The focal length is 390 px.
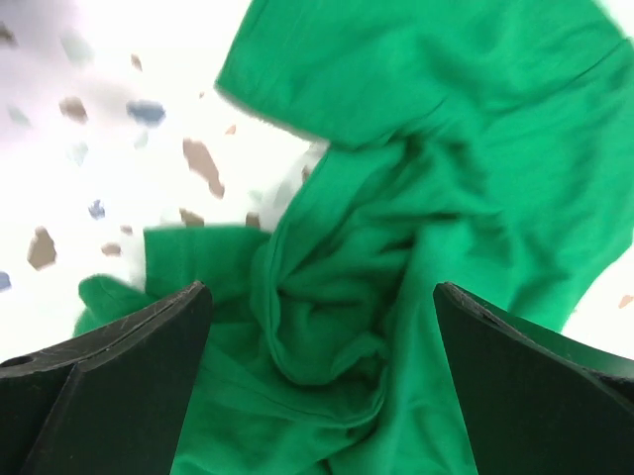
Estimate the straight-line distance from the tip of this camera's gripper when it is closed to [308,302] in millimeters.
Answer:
50

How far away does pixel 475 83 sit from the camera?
19.7 centimetres

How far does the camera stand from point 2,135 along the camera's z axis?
162mm

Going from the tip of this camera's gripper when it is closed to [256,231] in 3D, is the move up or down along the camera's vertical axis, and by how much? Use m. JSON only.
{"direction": "up", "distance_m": 0.024}

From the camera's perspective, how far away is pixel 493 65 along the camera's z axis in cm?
19.5

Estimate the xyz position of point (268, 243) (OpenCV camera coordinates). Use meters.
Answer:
(-0.027, 0.000, 0.185)

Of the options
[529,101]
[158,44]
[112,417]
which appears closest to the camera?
[112,417]

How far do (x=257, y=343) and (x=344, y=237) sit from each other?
6.9 centimetres

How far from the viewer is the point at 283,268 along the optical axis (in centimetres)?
19.0

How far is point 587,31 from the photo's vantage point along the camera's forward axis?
21.4 centimetres

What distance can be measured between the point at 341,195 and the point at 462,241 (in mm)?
68

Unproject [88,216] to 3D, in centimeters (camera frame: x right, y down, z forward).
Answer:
(-10.8, -1.3, 17.7)

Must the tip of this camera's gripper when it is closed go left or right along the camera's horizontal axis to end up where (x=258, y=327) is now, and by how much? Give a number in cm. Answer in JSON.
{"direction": "left", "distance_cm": 3.2}

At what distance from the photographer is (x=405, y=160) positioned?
7.60 inches

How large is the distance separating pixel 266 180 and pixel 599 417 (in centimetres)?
16.3

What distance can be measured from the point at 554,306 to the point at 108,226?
0.24 m

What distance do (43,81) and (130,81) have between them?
34 millimetres

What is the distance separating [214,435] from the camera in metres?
0.19

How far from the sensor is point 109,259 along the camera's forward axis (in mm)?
184

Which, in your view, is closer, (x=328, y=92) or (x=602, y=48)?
(x=328, y=92)

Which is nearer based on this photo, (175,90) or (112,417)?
(112,417)

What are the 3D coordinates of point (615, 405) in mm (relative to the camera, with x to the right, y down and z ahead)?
(43, 24, 57)

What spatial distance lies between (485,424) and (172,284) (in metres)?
0.14

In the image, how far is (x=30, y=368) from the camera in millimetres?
65

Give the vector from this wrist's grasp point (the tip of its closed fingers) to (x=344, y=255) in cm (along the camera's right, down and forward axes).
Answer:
(1.1, -1.2, 4.2)

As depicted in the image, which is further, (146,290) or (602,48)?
(602,48)

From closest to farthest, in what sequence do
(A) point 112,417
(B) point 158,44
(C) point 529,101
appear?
1. (A) point 112,417
2. (B) point 158,44
3. (C) point 529,101
